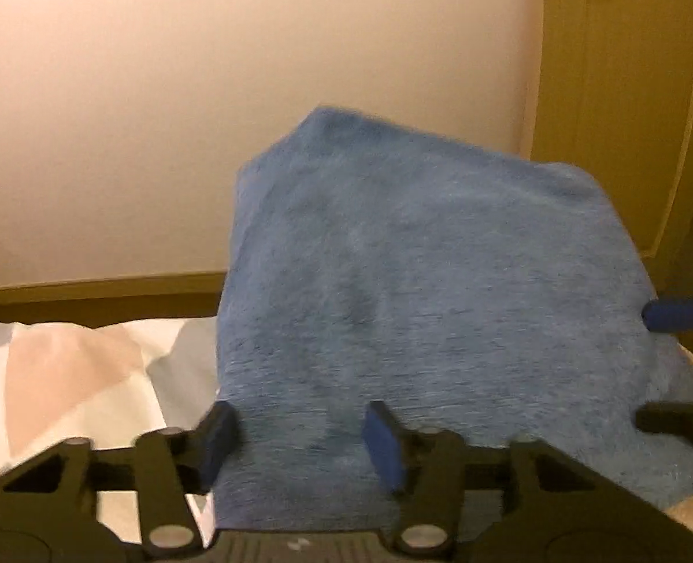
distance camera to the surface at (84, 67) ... 89.9 centimetres.
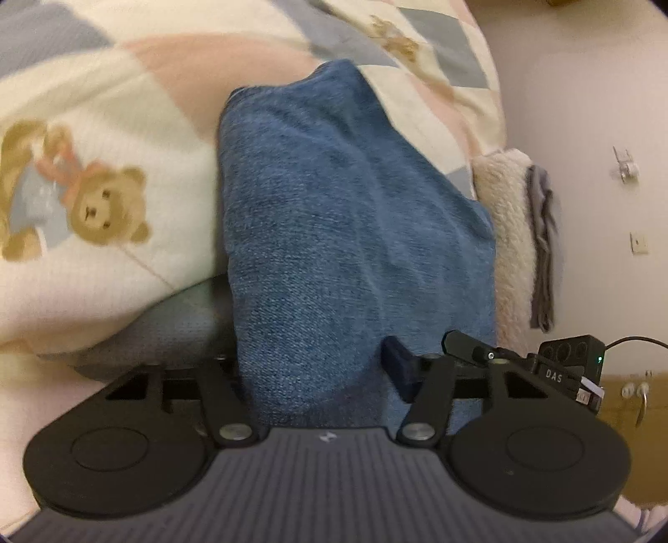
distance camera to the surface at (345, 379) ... 11.5 centimetres.
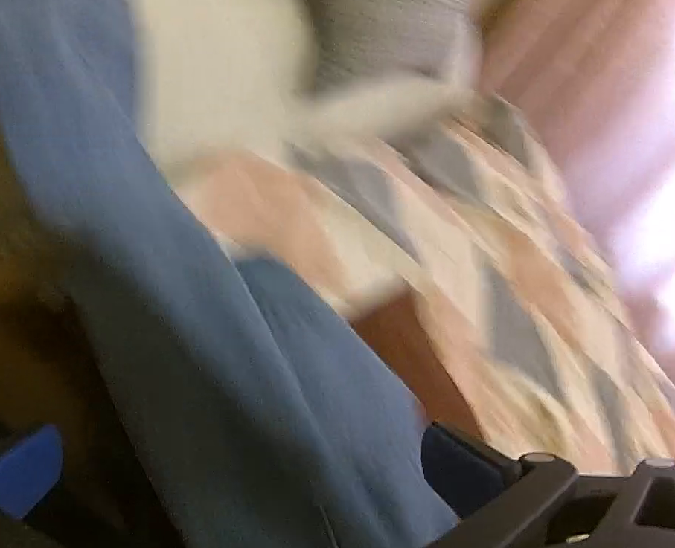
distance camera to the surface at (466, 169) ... 74.1 centimetres.
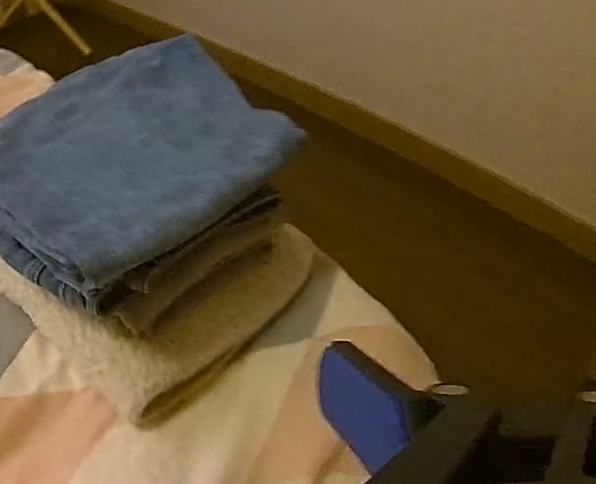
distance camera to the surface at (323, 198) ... 161.0 centimetres.
